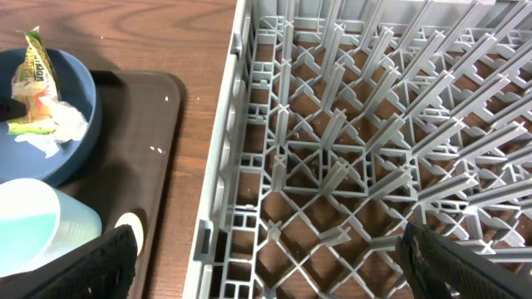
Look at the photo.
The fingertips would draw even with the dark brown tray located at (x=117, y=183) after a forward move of 197 mm.
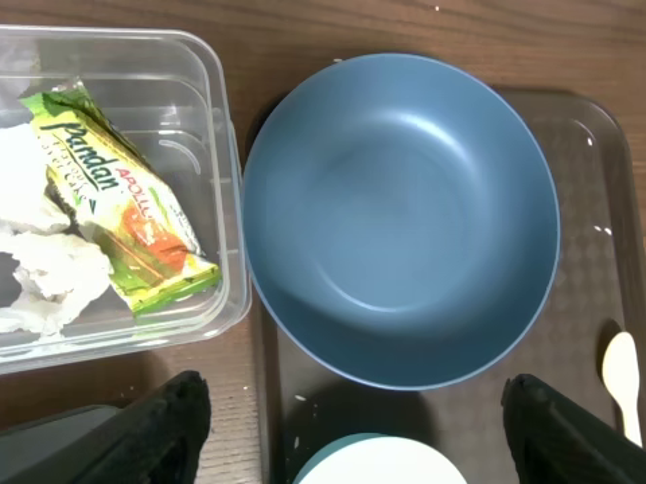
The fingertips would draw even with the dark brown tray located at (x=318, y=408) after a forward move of 135 mm.
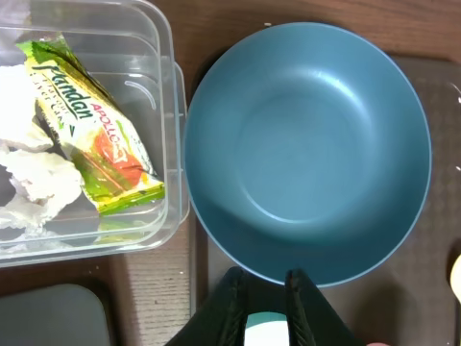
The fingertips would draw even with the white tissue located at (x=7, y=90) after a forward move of 134 mm.
